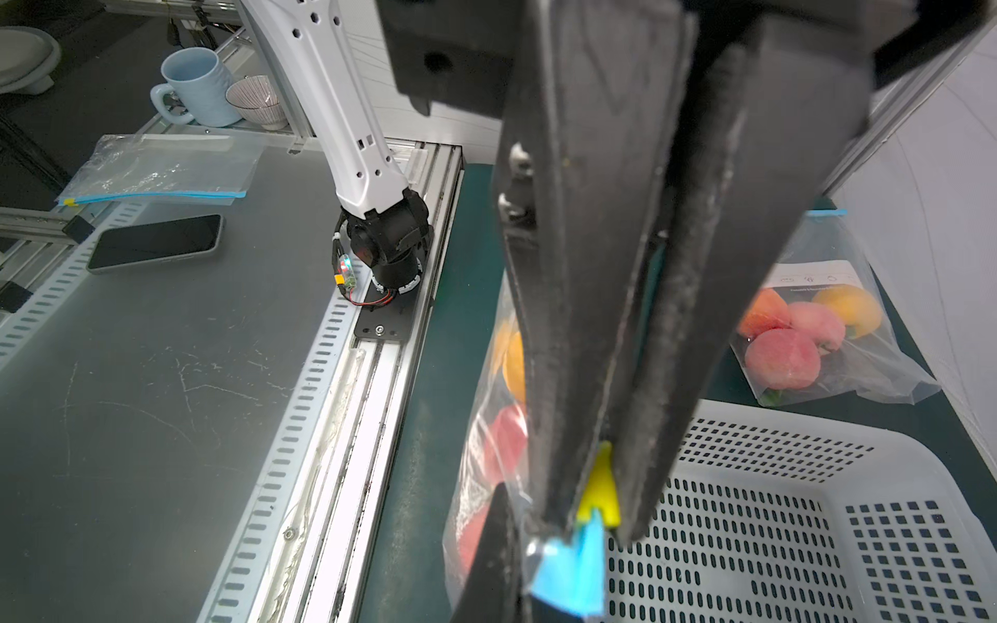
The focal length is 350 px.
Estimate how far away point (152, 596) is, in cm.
31.8
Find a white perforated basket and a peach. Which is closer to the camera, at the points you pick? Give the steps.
White perforated basket: at (815, 522), depth ~ 38.6 cm
Peach: at (780, 355), depth ~ 42.5 cm
Depths: 38.6 < 42.5
Closer: white perforated basket
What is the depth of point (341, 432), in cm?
40.5
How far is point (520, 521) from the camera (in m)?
0.080
